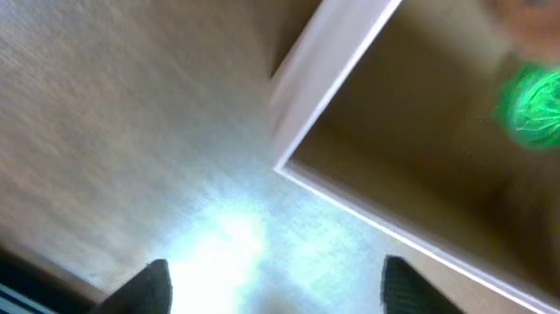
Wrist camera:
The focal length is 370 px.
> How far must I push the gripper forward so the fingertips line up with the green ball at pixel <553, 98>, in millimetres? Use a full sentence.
For the fingertips to be even with the green ball at pixel <553, 98>, the arm must advance 133 mm.
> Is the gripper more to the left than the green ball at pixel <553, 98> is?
yes
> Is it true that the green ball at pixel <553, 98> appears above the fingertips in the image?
Yes.
